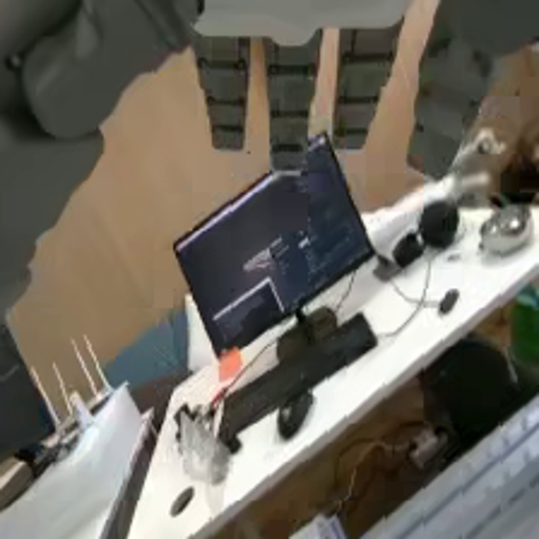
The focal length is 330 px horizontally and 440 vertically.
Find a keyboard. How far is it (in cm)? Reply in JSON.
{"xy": [299, 374], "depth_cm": 84.9}
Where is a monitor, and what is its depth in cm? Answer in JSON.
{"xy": [273, 249], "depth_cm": 100.8}
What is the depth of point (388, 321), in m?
0.842
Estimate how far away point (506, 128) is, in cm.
283.4
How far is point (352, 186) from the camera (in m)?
2.659
